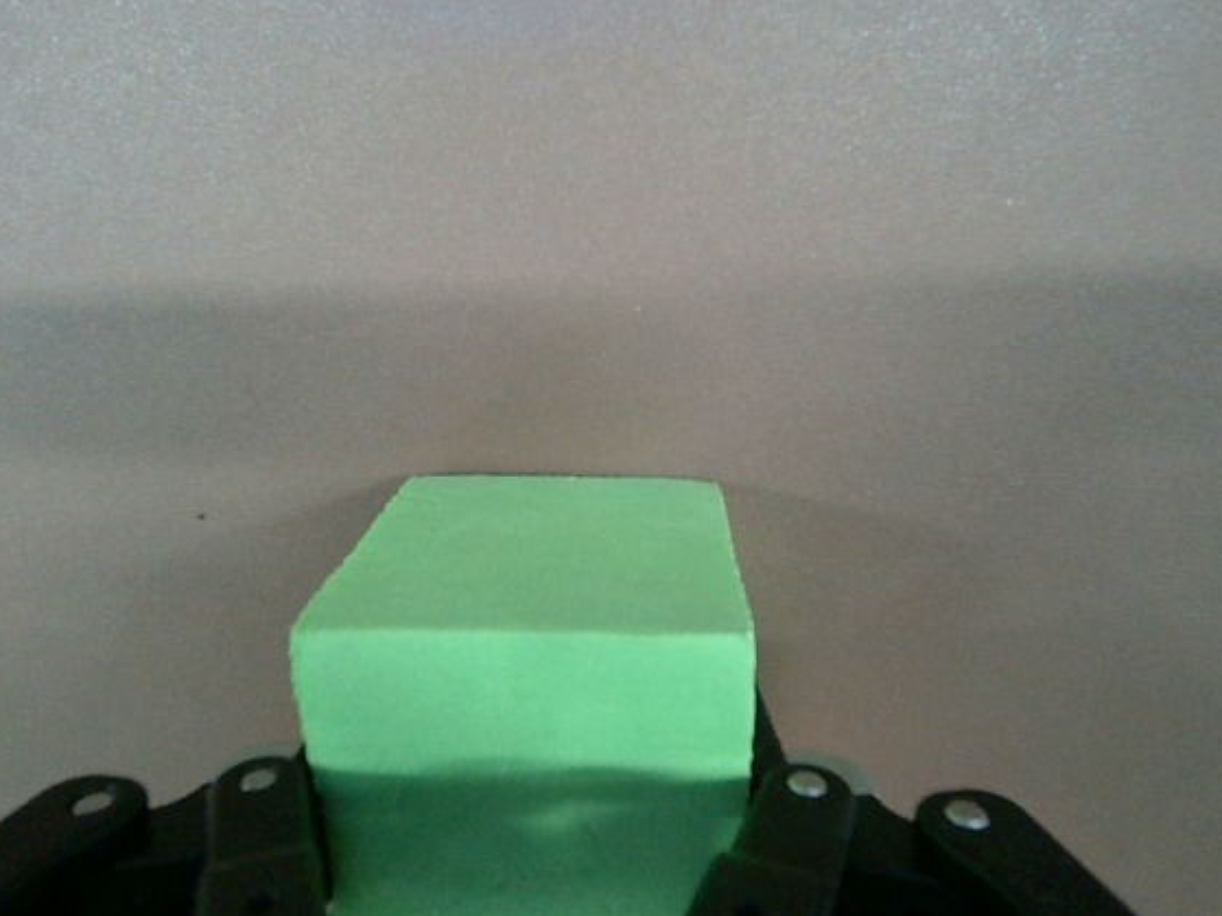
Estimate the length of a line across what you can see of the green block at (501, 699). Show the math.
Real size ≈ 5.8 cm
Edges: (298, 699), (753, 699)
Apparent size = 753 - 298 = 455 px
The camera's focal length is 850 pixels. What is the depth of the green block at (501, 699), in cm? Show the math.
Depth = focal length × real size / apparent size = 850 × 5.8 / 455 = 10.8 cm
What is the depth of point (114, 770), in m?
0.183
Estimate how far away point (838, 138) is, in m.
0.143
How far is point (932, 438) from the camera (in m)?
0.157
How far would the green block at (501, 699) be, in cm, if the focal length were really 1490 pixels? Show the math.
Depth = focal length × real size / apparent size = 1490 × 5.8 / 455 = 19.0 cm
